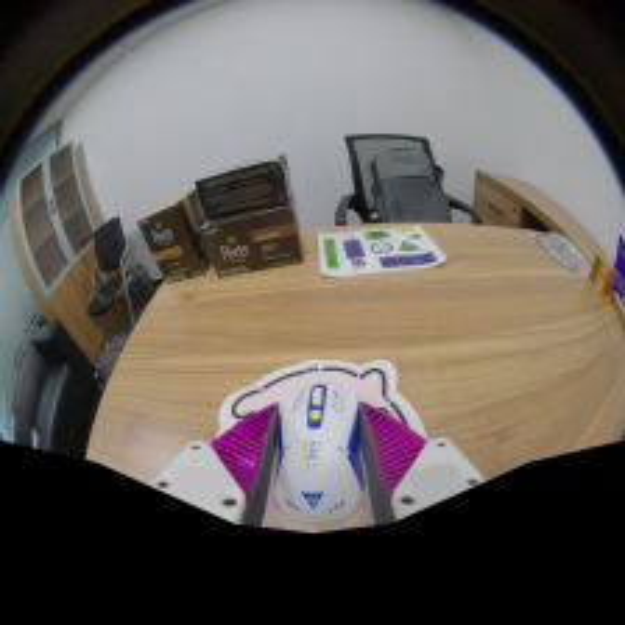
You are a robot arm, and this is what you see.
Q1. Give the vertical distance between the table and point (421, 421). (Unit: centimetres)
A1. 0.0cm

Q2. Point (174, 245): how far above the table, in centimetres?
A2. 7.7cm

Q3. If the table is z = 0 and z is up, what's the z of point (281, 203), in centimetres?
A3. 10.3cm

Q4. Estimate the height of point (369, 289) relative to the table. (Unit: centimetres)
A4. 0.0cm

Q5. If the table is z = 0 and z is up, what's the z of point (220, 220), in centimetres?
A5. 10.0cm

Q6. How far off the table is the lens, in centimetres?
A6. 21.1cm

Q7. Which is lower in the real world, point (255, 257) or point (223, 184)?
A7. point (255, 257)

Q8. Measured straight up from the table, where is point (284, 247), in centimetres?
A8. 3.5cm

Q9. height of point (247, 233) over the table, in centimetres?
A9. 7.1cm

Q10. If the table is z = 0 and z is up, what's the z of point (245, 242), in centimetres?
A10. 5.6cm

